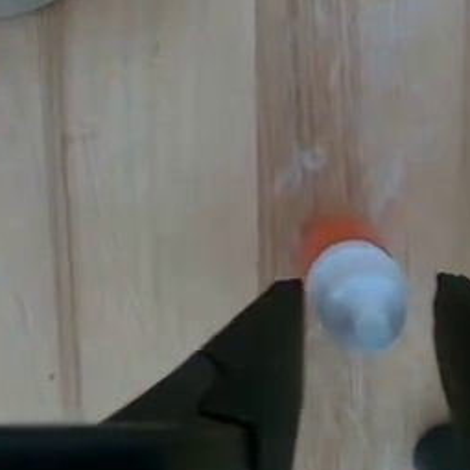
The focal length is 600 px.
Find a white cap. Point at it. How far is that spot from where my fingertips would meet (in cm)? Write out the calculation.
Where the fingertips would meet: pixel (364, 291), depth ~ 11.0 cm
White cap: pixel (354, 282), depth ~ 10.1 cm
Ahead = object depth - fingertip depth = 10.1 - 11.0 = -0.9 cm
Right of the fingertips ~ -0.2 cm
Down from the fingertips ~ -0.3 cm
Straight-line distance = sqrt(ahead**2 + right**2 + down**2) = sqrt((-0.9)**2 + (-0.2)**2 + (-0.3)**2) = 1.0 cm
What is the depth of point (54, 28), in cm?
13.3
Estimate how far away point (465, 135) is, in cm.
14.1
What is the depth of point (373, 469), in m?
0.151
